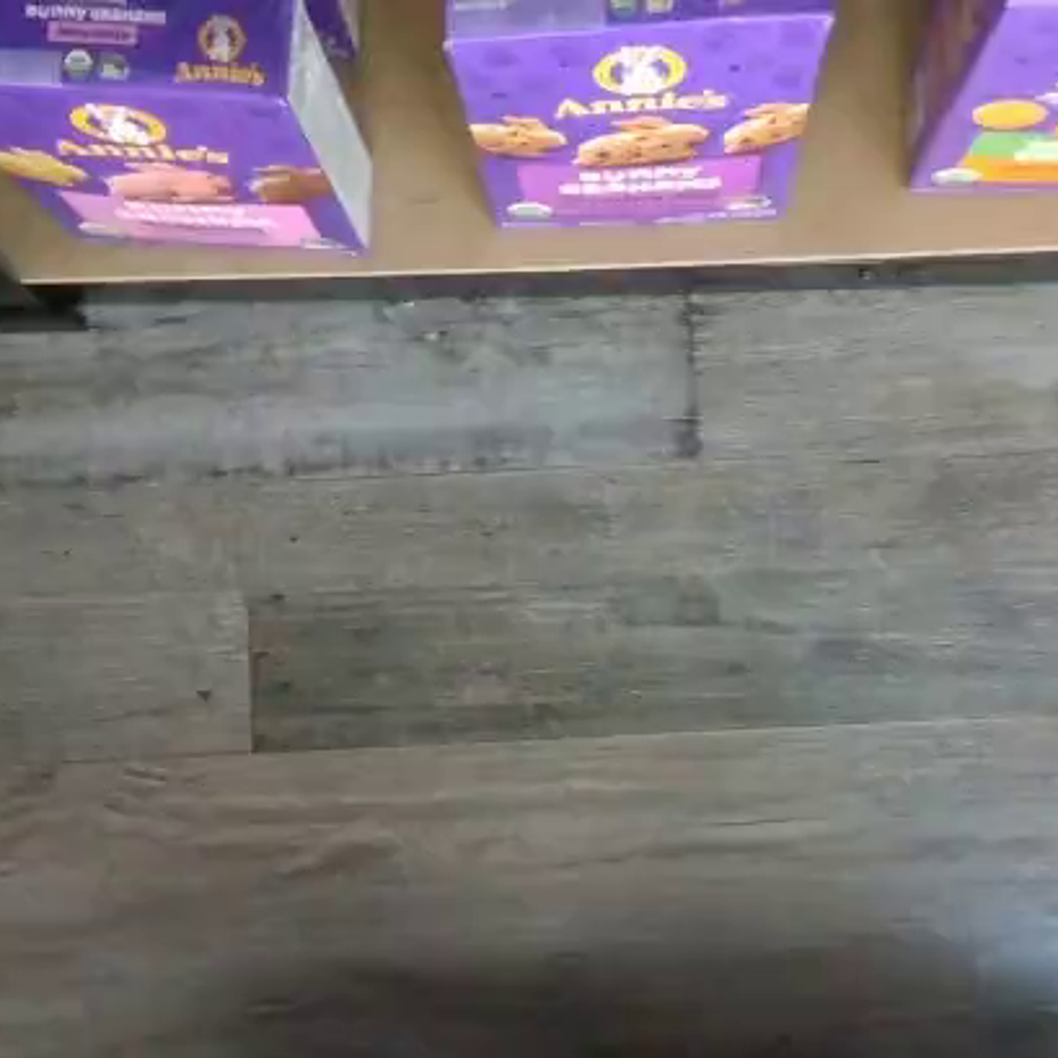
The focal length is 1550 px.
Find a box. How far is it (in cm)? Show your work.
Location: (611, 109)
Edges: (466, 112), (808, 112)
Span in the image = 808 − 466 = 342 px
Physical span ≈ 13.7 cm
Distance from the camera = focal length × physical span / span in the image = 1550 × 13.7 / 342 = 62.1 cm
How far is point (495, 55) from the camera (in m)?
0.570
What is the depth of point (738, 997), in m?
0.792
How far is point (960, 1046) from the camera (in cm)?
78.8
